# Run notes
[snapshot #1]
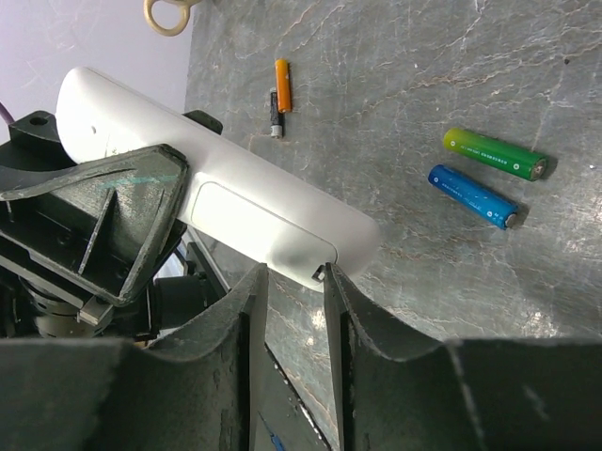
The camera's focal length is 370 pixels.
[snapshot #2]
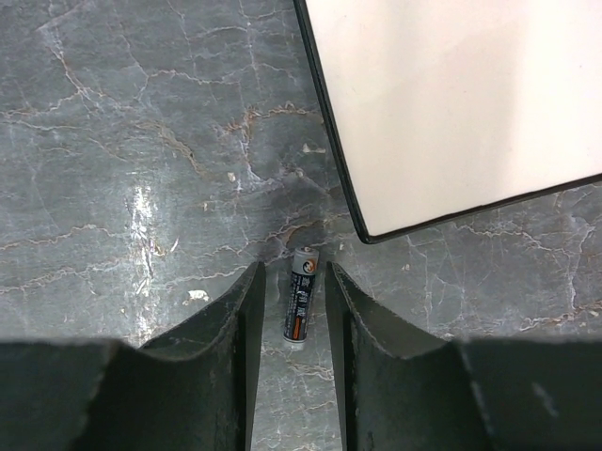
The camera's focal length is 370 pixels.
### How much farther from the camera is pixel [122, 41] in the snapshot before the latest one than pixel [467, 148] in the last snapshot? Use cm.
42.3 centimeters

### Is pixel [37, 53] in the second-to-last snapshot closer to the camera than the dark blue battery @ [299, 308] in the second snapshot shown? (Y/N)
N

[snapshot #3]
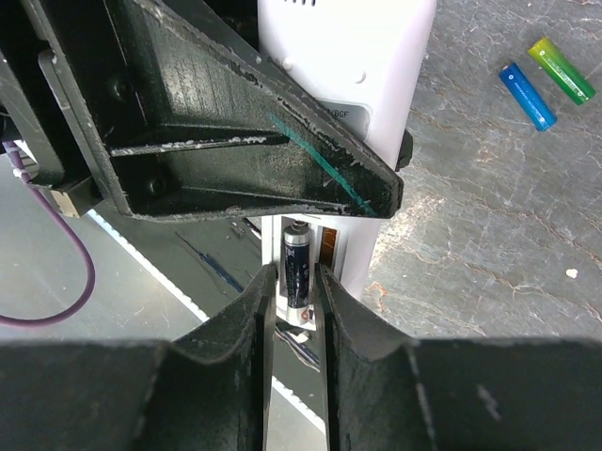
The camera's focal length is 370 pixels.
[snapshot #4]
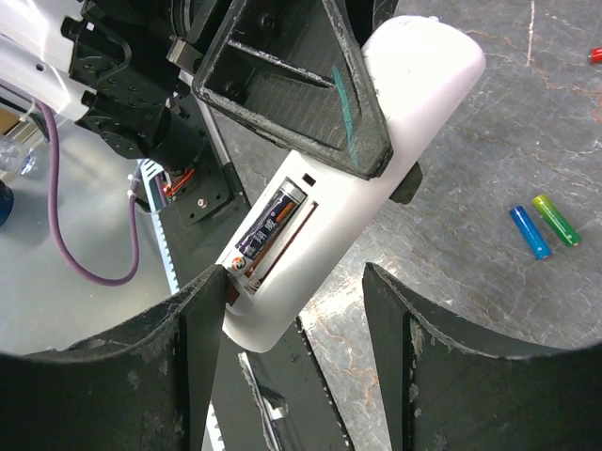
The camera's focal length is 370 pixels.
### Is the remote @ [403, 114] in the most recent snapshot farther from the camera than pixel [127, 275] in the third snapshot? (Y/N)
N

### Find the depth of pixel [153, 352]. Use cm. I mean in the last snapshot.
~7.2 centimeters

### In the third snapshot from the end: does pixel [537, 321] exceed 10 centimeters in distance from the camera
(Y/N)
Y

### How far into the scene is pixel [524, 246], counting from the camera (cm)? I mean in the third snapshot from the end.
~16.3 centimeters

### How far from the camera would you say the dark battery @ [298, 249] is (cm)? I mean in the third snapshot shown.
~13.3 centimeters

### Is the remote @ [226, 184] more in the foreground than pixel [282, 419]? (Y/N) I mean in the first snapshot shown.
Y

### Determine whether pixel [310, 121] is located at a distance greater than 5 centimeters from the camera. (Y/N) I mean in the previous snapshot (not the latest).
Y

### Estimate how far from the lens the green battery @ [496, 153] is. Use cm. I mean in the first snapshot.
~14.6 centimeters

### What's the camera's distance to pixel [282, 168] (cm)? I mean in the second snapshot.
~14.7 centimeters

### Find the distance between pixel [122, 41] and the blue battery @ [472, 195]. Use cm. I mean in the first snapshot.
~59.4 centimeters

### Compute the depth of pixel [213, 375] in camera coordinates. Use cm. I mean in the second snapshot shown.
~6.4 centimeters

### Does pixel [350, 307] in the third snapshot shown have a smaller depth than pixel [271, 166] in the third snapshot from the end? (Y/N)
Y

